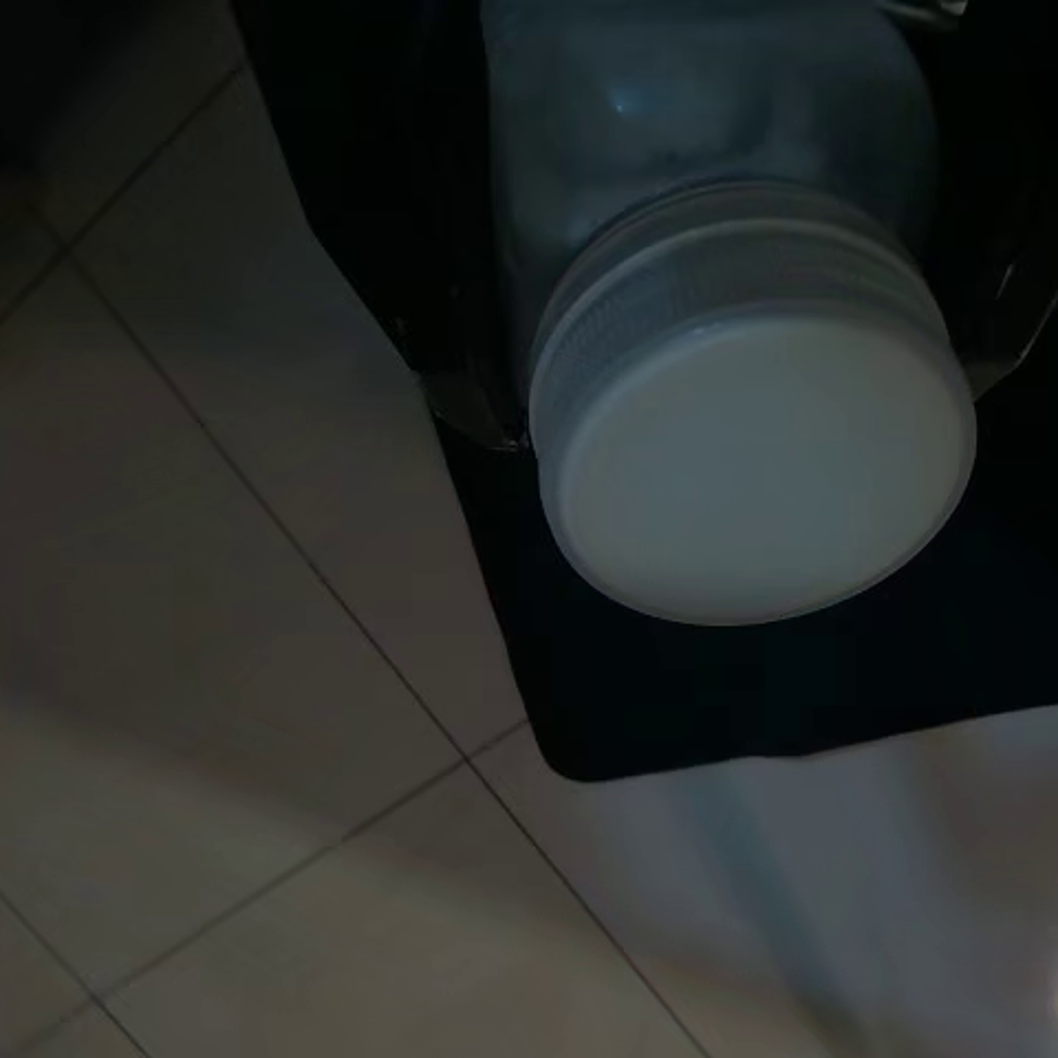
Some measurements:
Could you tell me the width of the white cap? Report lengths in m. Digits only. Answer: 0.031
